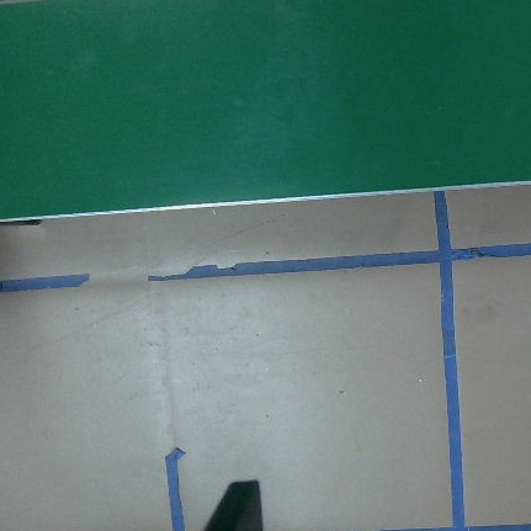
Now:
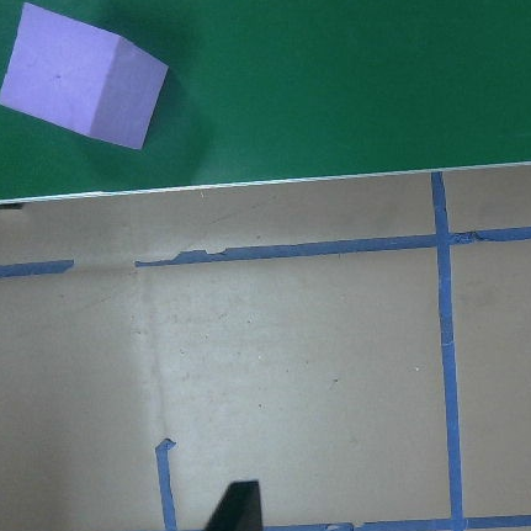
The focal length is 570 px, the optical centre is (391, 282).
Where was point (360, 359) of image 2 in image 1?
[365, 371]
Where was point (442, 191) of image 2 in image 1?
[445, 209]
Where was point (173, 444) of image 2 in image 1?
[182, 453]
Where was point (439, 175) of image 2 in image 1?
[441, 194]
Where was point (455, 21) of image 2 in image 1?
[457, 49]
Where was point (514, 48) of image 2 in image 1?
[513, 75]
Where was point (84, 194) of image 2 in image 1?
[101, 211]
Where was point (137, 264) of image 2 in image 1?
[150, 278]
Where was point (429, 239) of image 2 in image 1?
[432, 255]
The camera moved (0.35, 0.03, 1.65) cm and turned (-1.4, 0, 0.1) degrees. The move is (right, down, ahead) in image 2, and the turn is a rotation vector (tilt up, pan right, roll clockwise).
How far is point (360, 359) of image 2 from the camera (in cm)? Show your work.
Match in image 1: (365, 371)
Lens distortion: small
With the camera's turn undone = (365, 371) rotated by (1.4, 0, -0.1) degrees = (365, 357)
Disparity in x = 365 - 360 = 5 px, too small to triangulate
Estimated depth: about 47.0 cm
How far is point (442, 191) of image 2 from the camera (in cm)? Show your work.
Match in image 1: (445, 209)
Lens distortion: small
With the camera's turn undone = (445, 209) rotated by (1.4, 0, -0.1) degrees = (445, 195)
Disparity in y = 195 - 191 = 4 px, too small to triangulate
Estimated depth: about 45.1 cm
